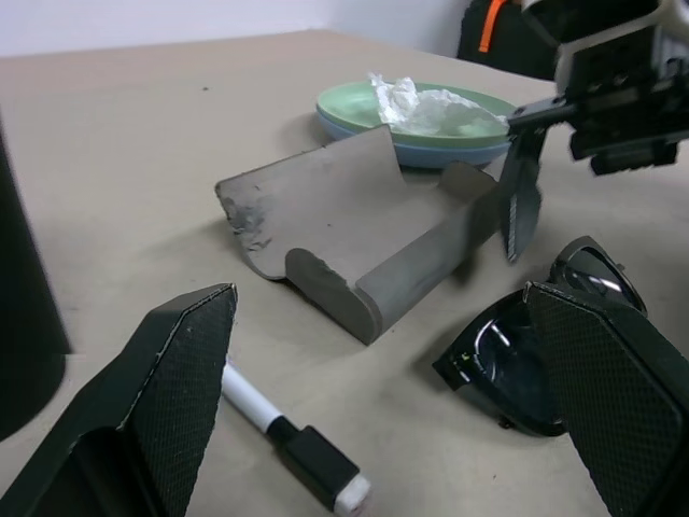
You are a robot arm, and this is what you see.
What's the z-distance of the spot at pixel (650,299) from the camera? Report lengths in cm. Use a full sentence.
The camera's distance to the spot at pixel (650,299) comes out to 23.4 centimeters.

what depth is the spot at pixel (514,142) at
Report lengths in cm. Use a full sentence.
From the lens, the spot at pixel (514,142) is about 22.4 centimeters away.

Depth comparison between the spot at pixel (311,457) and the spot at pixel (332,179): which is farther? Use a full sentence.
Of the spot at pixel (311,457) and the spot at pixel (332,179), the one sitting further away is the spot at pixel (332,179).

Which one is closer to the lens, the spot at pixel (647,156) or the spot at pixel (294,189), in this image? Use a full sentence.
Between the spot at pixel (647,156) and the spot at pixel (294,189), the one more in the foreground is the spot at pixel (647,156).

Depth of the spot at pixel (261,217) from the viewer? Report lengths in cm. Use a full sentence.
The range from the camera to the spot at pixel (261,217) is 24.4 centimeters.

